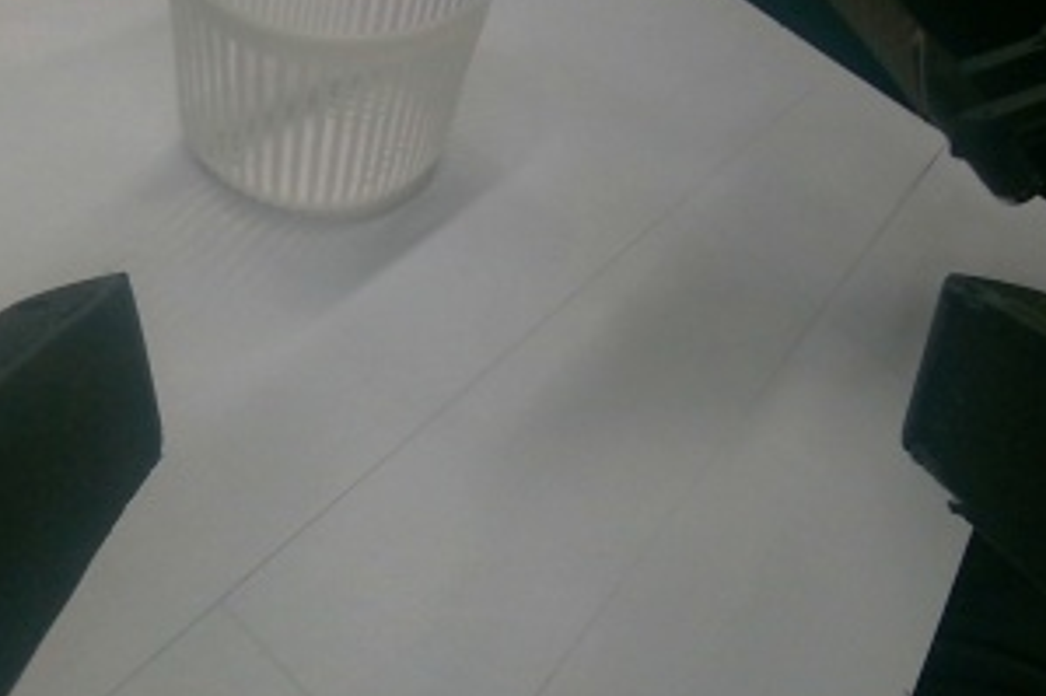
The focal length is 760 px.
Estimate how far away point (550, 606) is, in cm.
26.3
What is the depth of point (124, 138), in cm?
32.5
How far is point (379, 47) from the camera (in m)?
0.257
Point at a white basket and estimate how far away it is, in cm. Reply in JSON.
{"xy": [330, 99], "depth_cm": 27.2}
